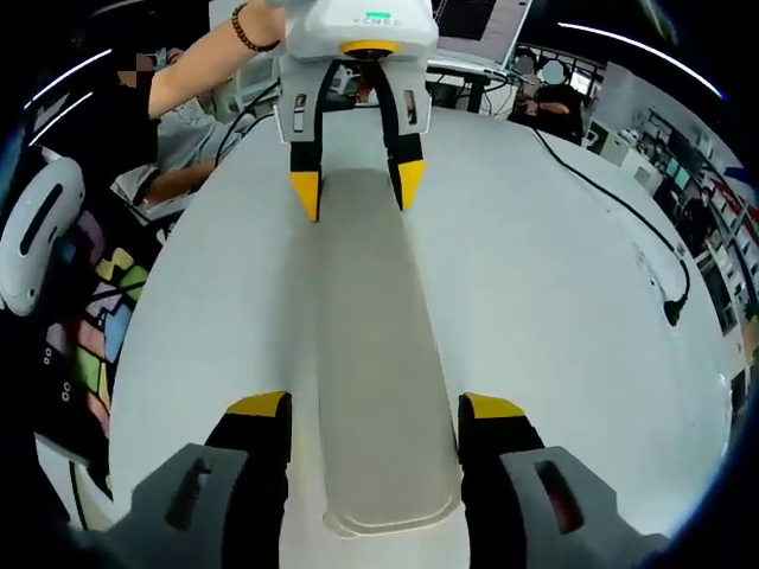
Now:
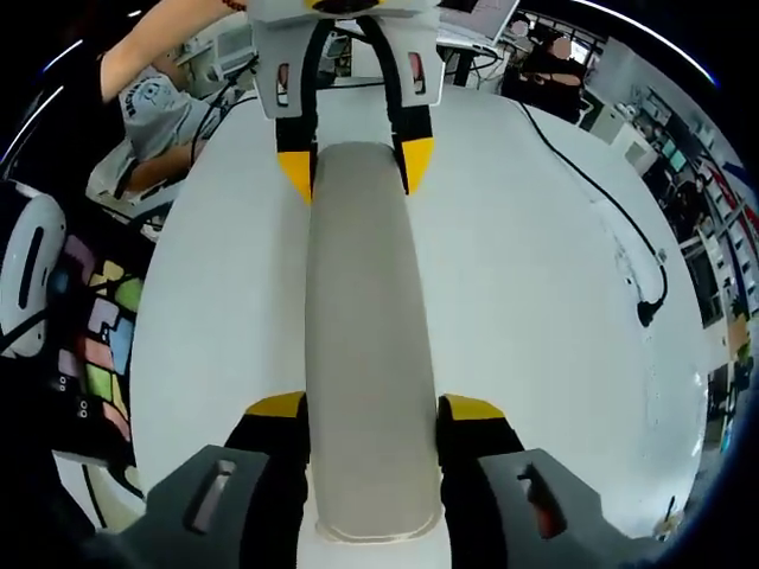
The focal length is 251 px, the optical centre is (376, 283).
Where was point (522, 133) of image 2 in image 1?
[534, 154]
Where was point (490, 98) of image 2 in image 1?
[502, 124]
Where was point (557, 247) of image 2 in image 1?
[582, 253]
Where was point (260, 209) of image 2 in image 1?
[274, 215]
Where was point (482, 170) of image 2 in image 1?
[499, 184]
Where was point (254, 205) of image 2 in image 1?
[268, 211]
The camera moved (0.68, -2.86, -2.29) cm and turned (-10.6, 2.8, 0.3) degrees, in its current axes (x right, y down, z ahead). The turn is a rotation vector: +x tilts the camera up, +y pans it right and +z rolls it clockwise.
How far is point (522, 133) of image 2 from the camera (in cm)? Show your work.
Match in image 1: (534, 154)
Lens distortion: too large to triangulate
Depth: about 32.6 cm
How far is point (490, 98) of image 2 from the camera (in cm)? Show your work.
Match in image 1: (502, 124)
Lens distortion: too large to triangulate
Depth: about 38.6 cm
